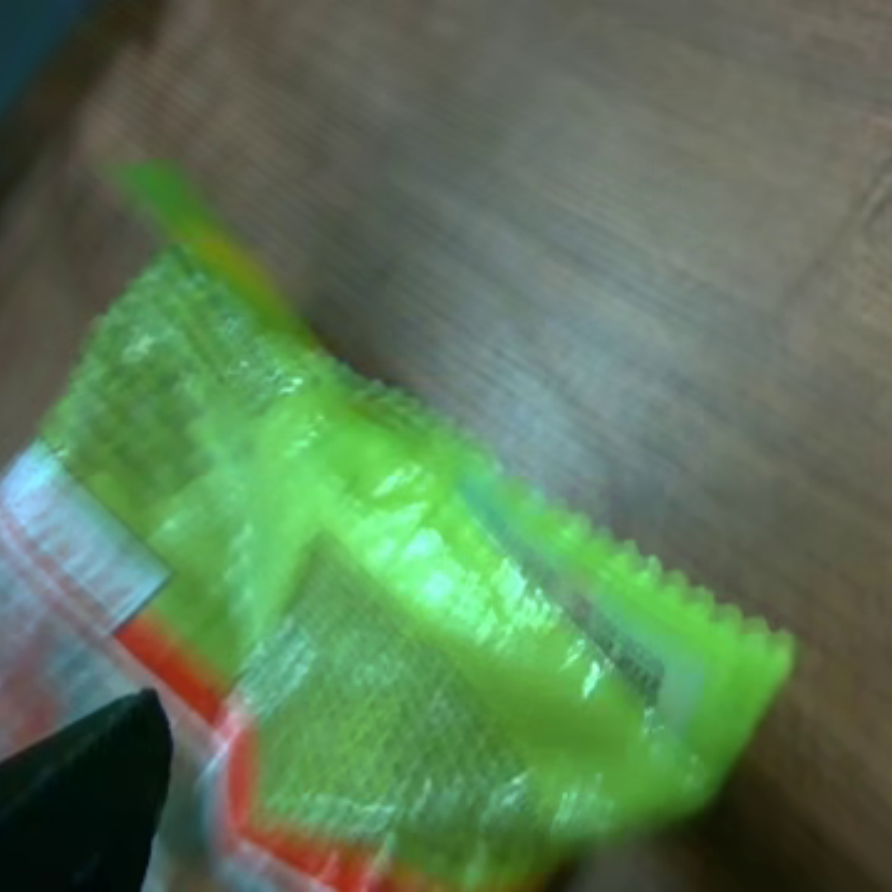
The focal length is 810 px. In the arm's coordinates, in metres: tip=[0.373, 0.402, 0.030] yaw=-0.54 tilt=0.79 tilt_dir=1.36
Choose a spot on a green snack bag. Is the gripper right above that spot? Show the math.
Green snack bag: at (472, 695)
Going straight down, the gripper lands at: (553, 736)
Error right in the picture ~ -0.013 m
Error up in the picture ~ 0.005 m
Picture right, in the arm's axes = (cos(yaw), sin(yaw)) = (cos(-0.54), sin(-0.54)) = (0.858, -0.514)
Picture up, in the arm's axes = (-sin(yaw), cos(yaw)) = (0.514, 0.858)
Move = error right * picture right + error up * picture up = -0.013 * (0.858, -0.514) + 0.005 * (0.514, 0.858) = (-0.009, 0.011) m
New position = tip + move = (0.373, 0.402) + (-0.009, 0.011) = (0.364, 0.413) m
Distance to move = sqrt((-0.009)**2 + 0.011**2) = 0.014 m
Lined up (within 0.02 m)? 0.014 < 0.02, so yes
